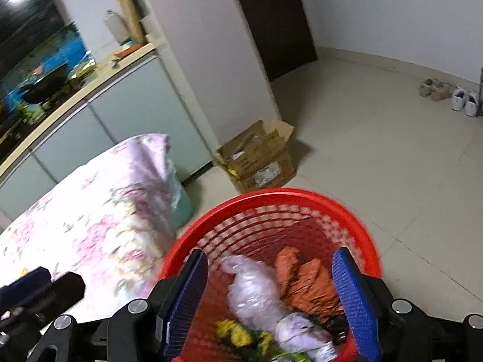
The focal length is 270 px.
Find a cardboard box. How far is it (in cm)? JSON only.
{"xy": [259, 157], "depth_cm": 111.0}
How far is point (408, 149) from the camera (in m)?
1.162
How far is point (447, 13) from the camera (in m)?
1.080
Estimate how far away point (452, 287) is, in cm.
69.3
